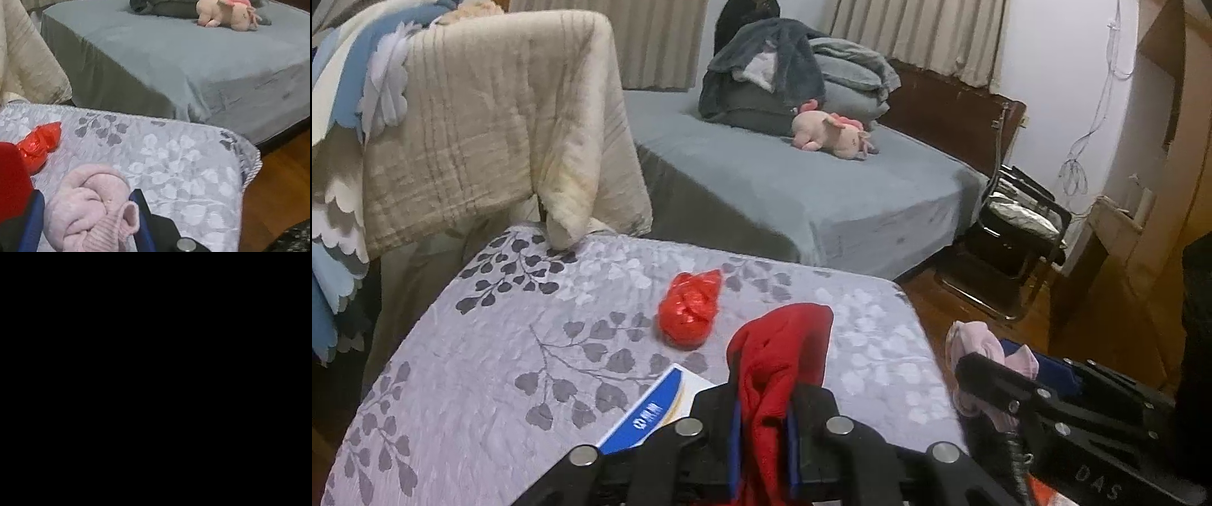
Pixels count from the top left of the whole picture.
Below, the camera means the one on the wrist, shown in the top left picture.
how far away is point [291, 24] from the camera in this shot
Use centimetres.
Close to 131.3 centimetres.
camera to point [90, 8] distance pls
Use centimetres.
Maybe 155.1 centimetres.
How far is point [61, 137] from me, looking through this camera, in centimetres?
I'd estimate 38.1 centimetres.
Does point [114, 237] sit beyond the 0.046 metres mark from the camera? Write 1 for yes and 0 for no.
1
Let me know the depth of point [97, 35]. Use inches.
I'd say 40.4 inches.
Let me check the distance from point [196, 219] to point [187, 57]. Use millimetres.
~568 millimetres
